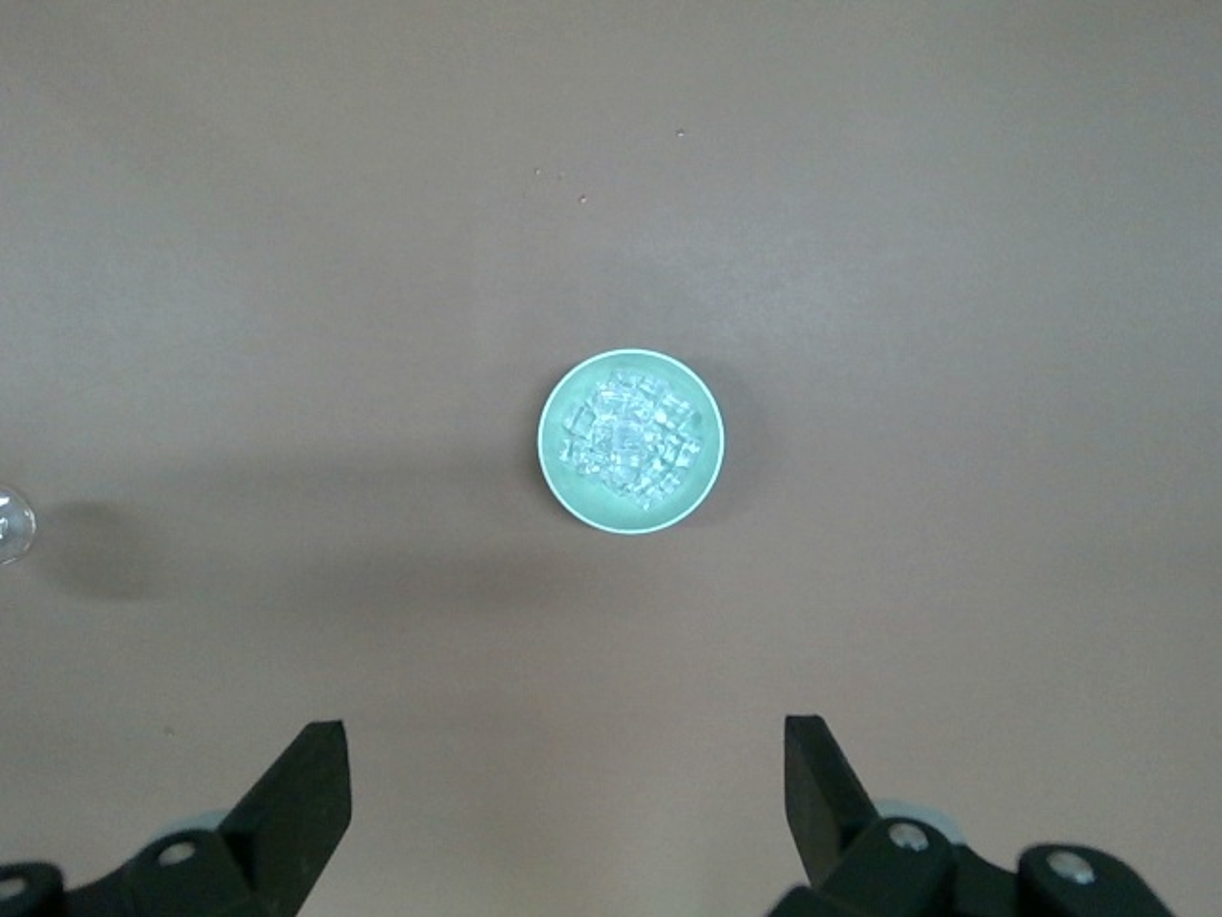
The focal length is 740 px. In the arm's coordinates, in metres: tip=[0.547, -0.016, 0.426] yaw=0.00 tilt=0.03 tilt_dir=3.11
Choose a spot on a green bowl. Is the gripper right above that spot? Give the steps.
Green bowl: at (583, 495)
Spot straight below the gripper: (611, 478)
Gap right in the picture: about -0.021 m
Gap up in the picture: about -0.012 m
Picture right, in the arm's axes = (cos(yaw), sin(yaw)) = (cos(0.00), sin(0.00)) = (1.000, 0.000)
Picture up, in the arm's axes = (-sin(yaw), cos(yaw)) = (0.000, 1.000)
Move = gap right * picture right + gap up * picture up = -0.021 * (1.000, 0.000) + (-0.012) * (0.000, 1.000) = (-0.021, -0.012) m
Target = tip + move = (0.547, -0.016) + (-0.021, -0.012) = (0.526, -0.028) m
Length of the move = sqrt((-0.021)^2 + (-0.012)^2) = 0.024 m
Lined up (within 0.02 m)? 0.024 >= 0.02, so no
